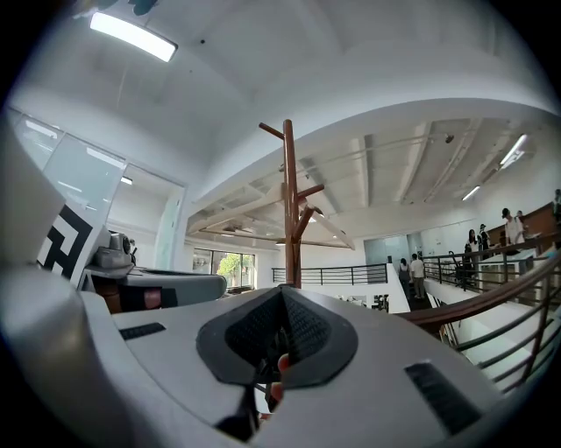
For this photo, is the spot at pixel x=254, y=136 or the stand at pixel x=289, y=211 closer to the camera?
the stand at pixel x=289, y=211

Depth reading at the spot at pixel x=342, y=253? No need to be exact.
559 centimeters

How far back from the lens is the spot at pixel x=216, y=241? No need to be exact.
500 centimeters

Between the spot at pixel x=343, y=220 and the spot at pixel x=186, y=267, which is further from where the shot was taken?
the spot at pixel x=343, y=220

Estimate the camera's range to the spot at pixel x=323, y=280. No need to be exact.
582 centimeters

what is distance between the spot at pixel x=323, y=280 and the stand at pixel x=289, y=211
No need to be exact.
648 centimeters

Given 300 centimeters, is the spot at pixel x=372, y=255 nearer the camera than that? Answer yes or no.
no

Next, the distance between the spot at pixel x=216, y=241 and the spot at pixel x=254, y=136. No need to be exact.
461 centimeters

